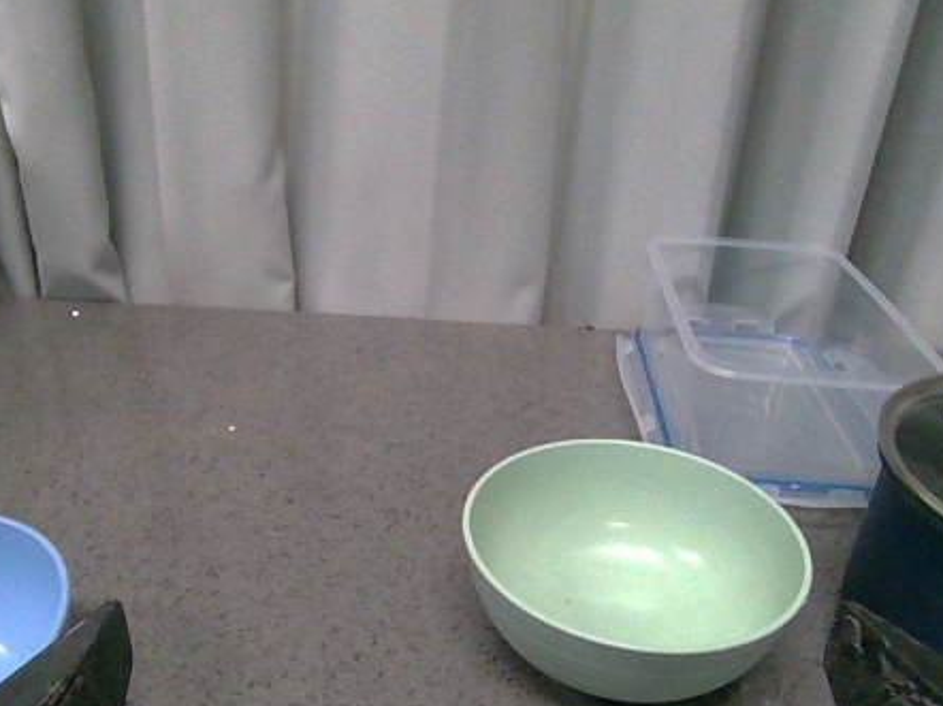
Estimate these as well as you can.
### The green bowl — how wide is it in reality?
a) 3.2 in b) 5.0 in c) 7.8 in
b)

### What distance is the green bowl from the camera at?
a) 15.5 in b) 4.9 in c) 8.7 in d) 27.7 in
a)

